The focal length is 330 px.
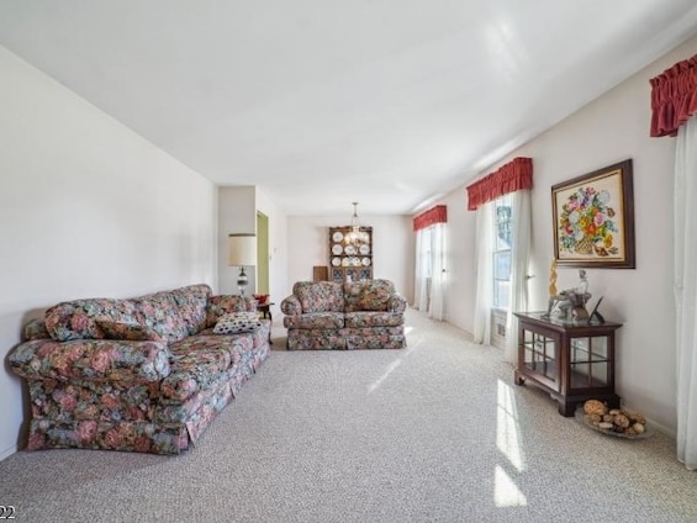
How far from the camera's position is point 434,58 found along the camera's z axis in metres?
2.01

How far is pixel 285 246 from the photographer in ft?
27.2

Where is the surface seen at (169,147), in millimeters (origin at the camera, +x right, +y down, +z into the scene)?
(-1920, -1220, 3450)

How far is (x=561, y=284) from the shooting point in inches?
120

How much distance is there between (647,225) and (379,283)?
3.23 m

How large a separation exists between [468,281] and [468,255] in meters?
0.42

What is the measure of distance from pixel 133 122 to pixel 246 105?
1125 millimetres

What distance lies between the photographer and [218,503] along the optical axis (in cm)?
155

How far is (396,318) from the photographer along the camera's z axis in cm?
436

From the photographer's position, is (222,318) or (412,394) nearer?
(412,394)

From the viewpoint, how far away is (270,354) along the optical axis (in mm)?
4091

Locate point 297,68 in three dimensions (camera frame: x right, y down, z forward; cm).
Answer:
(-33, -125, 210)

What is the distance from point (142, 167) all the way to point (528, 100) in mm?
3531

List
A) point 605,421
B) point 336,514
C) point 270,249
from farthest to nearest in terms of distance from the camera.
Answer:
point 270,249, point 605,421, point 336,514

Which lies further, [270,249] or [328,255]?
[328,255]

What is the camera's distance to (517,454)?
1.95 m

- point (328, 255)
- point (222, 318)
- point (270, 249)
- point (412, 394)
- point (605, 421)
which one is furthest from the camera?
point (328, 255)

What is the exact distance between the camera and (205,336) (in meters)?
3.14

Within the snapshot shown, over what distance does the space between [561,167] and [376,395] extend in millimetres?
2670

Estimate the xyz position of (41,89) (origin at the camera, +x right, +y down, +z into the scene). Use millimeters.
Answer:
(-2028, -1134, 2110)

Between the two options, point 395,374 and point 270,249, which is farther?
point 270,249

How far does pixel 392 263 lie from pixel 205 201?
16.8ft

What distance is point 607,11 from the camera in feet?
5.50
